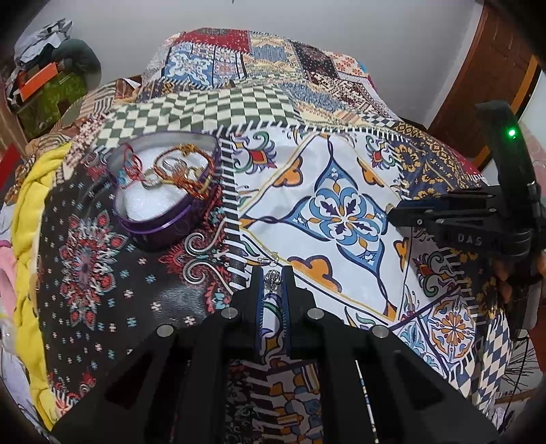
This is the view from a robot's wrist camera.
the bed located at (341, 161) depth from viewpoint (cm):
19
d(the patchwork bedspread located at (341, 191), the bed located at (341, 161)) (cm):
3
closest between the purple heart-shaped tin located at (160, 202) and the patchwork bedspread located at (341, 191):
purple heart-shaped tin
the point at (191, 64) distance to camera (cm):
38
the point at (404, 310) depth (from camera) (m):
0.13
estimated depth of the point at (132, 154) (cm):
15
